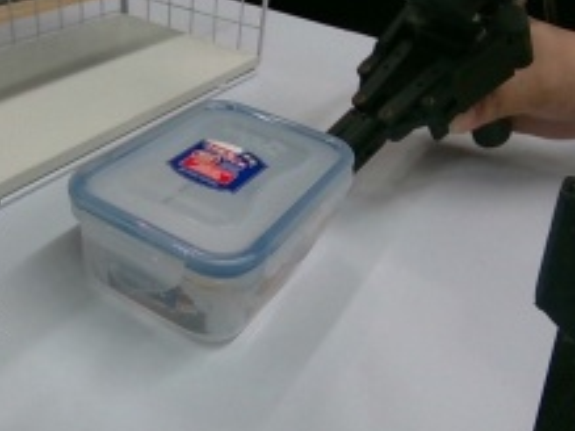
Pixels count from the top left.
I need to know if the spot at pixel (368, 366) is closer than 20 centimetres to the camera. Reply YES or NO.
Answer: NO
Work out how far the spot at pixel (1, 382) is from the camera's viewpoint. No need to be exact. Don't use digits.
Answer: twenty centimetres
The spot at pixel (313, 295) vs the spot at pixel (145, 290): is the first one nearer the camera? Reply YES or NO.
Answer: NO
